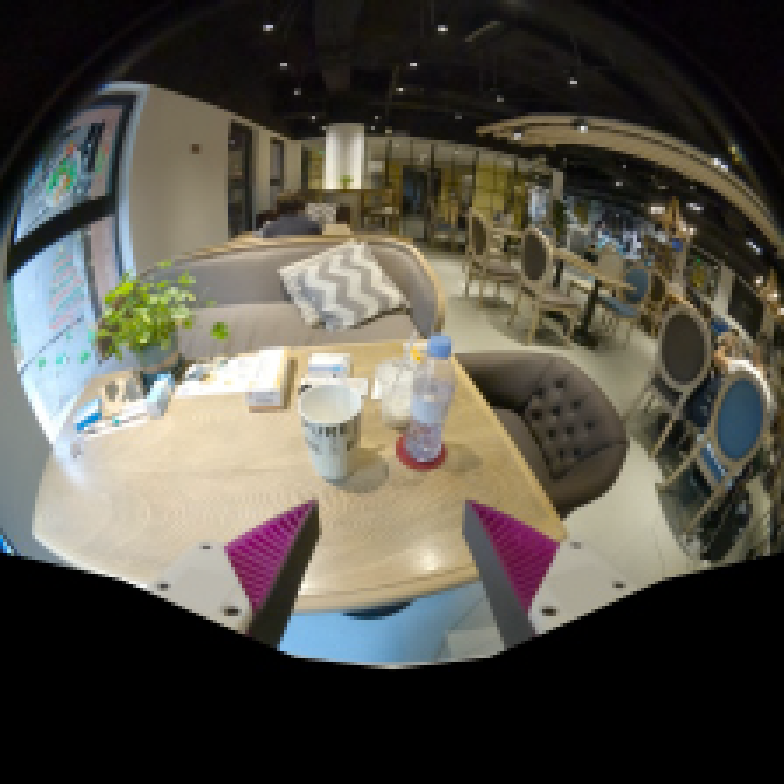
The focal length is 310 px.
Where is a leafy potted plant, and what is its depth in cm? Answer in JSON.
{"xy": [141, 313], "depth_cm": 49.0}
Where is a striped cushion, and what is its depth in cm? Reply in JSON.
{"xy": [348, 288], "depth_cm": 133.0}
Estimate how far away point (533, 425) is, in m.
0.97
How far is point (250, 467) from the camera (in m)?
0.47
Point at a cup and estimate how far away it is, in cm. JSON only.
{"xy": [337, 435], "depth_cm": 40.2}
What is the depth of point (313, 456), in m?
0.45
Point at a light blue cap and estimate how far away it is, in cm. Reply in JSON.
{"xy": [439, 348], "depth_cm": 39.3}
